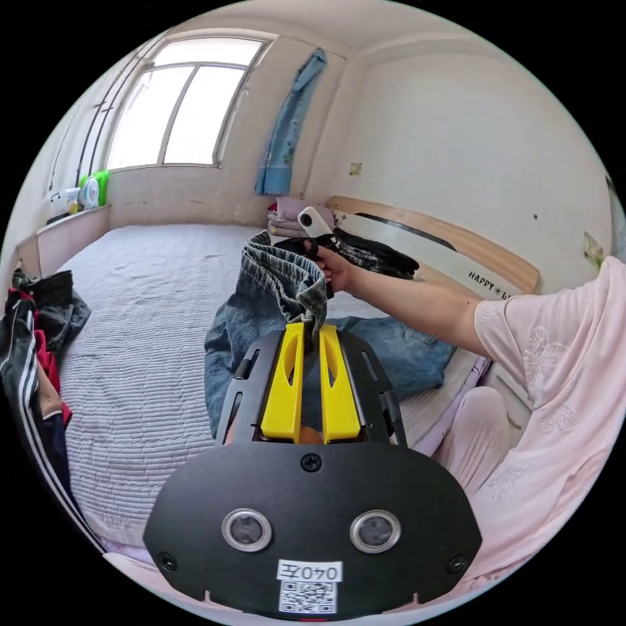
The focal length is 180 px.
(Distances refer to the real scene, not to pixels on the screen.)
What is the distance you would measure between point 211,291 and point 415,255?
1.25 meters

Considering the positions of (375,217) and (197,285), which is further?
(375,217)

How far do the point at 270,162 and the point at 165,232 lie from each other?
116.1 cm

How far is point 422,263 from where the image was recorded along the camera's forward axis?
43.38 inches

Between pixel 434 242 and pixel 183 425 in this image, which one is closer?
pixel 183 425

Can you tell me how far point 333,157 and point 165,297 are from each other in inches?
86.48

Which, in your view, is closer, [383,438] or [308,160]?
[383,438]

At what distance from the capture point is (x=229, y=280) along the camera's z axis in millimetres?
635

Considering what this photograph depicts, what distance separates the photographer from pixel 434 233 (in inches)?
39.88

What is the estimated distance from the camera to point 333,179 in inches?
69.08

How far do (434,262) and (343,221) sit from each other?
3.287ft

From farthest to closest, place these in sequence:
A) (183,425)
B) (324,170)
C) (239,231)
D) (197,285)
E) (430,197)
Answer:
(324,170) > (239,231) > (430,197) > (197,285) > (183,425)

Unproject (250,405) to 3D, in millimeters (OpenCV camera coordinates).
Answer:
(-27, 36, 68)

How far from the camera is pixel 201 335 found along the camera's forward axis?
1.230 ft

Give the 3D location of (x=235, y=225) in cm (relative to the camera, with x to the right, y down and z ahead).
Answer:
(-78.6, -92.8, 158.2)

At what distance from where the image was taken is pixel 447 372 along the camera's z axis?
476mm

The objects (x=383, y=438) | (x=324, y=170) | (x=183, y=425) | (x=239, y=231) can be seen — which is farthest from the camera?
(x=324, y=170)

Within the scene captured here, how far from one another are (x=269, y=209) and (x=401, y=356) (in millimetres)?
1850

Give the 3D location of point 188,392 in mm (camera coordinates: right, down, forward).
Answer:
(-214, 125, 253)

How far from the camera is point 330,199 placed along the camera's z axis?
181.0cm

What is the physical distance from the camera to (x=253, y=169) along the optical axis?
4.595ft

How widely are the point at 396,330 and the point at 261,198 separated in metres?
1.84

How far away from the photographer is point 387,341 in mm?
513
